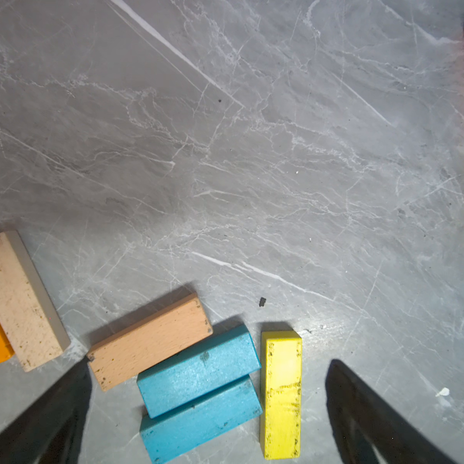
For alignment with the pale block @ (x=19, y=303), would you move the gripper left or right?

Left.

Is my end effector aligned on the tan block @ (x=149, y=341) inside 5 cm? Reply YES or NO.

NO.

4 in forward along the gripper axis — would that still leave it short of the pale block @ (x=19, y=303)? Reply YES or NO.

NO.

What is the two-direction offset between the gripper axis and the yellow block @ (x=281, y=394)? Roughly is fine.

Right 5 cm, then down 11 cm.

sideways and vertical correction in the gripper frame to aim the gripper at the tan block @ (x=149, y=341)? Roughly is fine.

Left 4 cm, then down 7 cm.

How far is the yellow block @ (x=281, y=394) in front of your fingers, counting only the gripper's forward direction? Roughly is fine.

About 6 cm.

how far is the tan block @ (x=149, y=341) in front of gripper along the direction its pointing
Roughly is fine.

About 7 cm.

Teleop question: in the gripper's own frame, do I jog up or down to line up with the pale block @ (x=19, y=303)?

Down.

